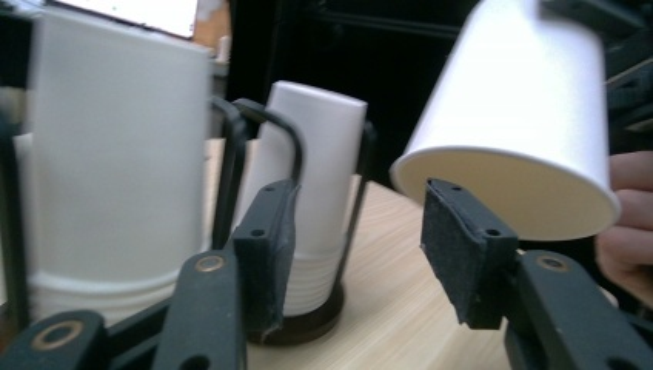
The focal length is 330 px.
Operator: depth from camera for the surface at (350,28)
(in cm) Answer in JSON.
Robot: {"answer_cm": 132.4}
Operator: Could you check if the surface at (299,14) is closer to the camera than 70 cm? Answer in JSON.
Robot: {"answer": false}
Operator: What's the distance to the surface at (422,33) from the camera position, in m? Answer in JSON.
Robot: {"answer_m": 1.111}
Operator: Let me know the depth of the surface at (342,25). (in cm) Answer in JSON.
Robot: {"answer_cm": 135.4}
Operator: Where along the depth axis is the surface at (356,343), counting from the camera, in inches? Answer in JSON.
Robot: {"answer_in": 8.5}
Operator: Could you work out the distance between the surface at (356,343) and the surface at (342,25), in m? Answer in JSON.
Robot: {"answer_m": 1.364}
